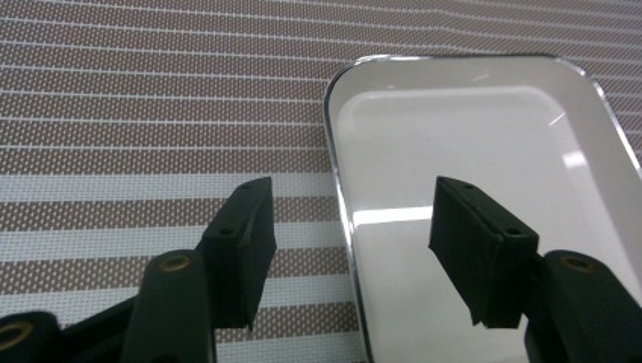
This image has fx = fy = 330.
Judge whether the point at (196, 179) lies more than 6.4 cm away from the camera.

Yes

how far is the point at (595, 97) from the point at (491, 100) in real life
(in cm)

5.3

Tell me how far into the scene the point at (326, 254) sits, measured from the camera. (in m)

0.139

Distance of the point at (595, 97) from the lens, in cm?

17.3

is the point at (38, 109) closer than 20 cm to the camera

Yes

